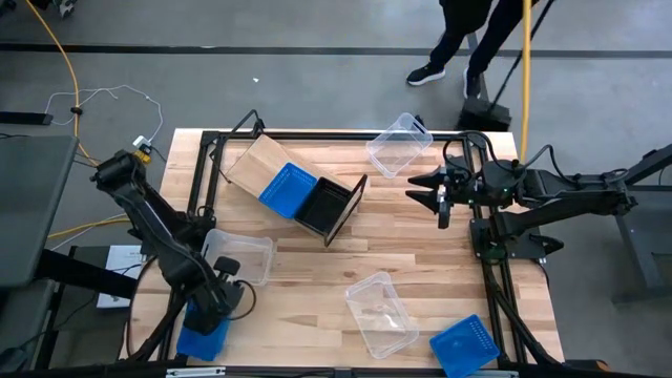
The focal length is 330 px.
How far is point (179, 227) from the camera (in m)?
0.887
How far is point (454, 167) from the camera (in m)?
0.661
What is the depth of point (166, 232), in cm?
67.7
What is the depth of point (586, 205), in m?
0.782
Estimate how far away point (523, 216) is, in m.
0.879
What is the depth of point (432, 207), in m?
0.728
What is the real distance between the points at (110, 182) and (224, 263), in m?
0.328
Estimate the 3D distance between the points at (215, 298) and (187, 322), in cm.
14.8
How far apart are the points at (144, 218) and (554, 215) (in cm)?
93.8
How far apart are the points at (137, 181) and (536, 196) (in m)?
0.802
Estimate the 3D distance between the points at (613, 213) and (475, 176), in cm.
34.0
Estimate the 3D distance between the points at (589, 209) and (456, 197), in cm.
34.7
